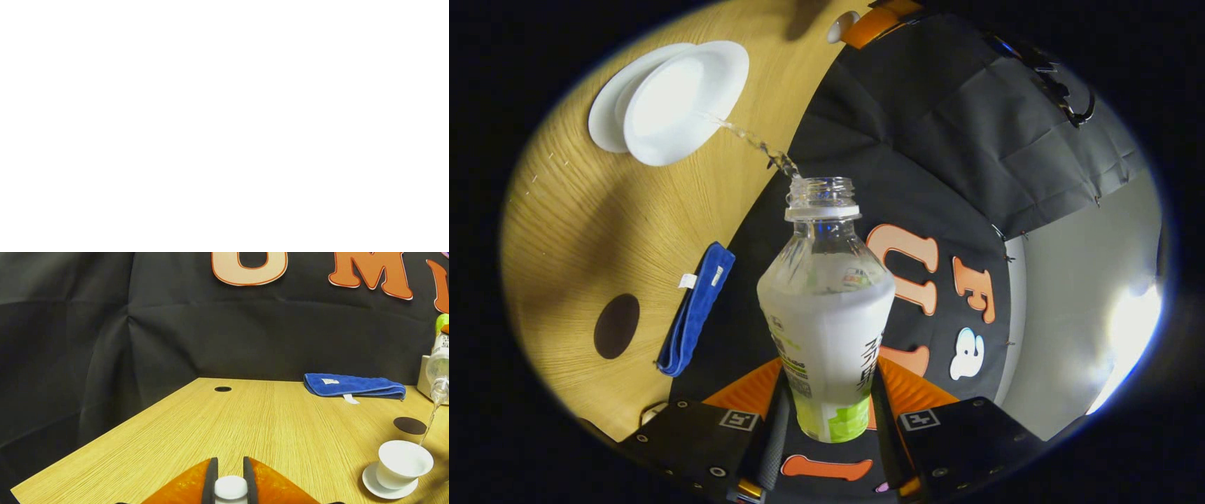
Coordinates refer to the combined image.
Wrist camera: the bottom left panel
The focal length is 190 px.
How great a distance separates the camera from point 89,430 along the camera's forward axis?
496mm

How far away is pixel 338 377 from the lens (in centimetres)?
61.5

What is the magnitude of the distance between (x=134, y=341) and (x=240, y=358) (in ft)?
1.40

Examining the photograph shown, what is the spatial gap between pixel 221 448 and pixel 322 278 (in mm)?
681

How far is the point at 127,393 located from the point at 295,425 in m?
0.62

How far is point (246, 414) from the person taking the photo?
1.432 ft

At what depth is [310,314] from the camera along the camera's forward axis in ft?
1.94

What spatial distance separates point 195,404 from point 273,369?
34.4 cm

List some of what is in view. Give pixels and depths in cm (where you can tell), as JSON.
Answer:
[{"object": "pale box", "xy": [423, 381]}, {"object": "open white teacup", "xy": [403, 462]}, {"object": "tilted water bottle", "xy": [443, 366]}, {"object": "folded blue cloth", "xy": [354, 385], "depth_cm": 54.1}, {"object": "dark round coaster", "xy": [410, 425]}, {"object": "wooden table", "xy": [234, 425], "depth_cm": 37.9}]

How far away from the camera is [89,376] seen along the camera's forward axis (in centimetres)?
50.3

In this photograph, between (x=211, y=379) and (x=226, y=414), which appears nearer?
(x=226, y=414)

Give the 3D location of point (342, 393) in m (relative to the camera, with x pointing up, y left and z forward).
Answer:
(-0.053, -0.373, 0.520)

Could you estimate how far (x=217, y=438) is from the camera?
324 mm

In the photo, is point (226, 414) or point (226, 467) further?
point (226, 414)

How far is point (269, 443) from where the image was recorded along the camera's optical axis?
30.5 cm

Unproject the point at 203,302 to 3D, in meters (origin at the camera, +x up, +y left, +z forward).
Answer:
(0.316, 0.079, 0.644)

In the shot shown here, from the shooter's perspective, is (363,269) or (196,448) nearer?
(196,448)

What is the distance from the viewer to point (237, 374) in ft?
2.39
